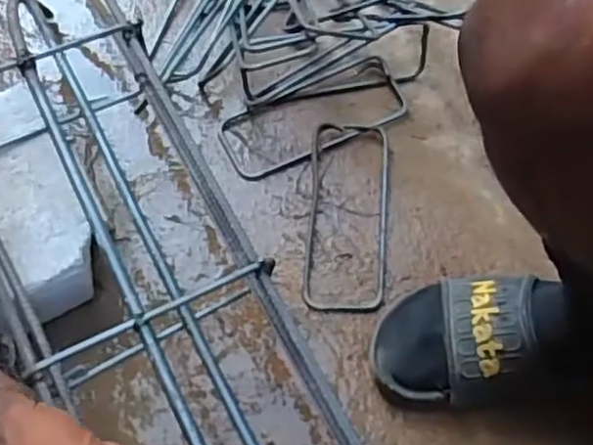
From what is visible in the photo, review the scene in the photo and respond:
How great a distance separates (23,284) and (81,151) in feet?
0.615

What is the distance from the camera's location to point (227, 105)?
0.710 metres

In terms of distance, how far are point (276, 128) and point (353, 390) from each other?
0.272 m

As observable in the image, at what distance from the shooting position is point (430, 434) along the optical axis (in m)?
0.575

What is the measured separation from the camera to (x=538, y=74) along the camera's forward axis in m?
0.247

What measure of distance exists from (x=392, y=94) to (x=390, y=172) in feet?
0.297

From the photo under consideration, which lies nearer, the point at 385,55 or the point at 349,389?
the point at 349,389

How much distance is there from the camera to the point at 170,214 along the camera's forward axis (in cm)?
65.6

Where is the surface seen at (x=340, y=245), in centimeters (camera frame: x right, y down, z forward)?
(4.1, 2.2, 64.2)

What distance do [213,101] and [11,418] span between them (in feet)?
1.364

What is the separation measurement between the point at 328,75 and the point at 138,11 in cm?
22.7

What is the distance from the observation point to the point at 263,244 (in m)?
0.641

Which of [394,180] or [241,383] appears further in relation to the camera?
[394,180]

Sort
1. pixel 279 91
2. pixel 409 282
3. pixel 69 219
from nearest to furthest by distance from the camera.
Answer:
pixel 69 219, pixel 409 282, pixel 279 91

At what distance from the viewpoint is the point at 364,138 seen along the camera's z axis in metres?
0.687

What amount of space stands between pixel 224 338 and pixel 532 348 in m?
0.259

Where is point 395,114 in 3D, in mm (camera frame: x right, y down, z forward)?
(102, -111, 696)

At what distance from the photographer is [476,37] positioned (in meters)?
0.275

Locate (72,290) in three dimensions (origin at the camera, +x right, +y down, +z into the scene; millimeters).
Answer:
(-191, 59, 579)

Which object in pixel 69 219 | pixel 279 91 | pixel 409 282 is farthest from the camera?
pixel 279 91

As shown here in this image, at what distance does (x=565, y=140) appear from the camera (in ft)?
0.885

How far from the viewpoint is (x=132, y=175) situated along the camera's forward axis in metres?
0.678

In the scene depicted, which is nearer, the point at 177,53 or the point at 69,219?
the point at 69,219
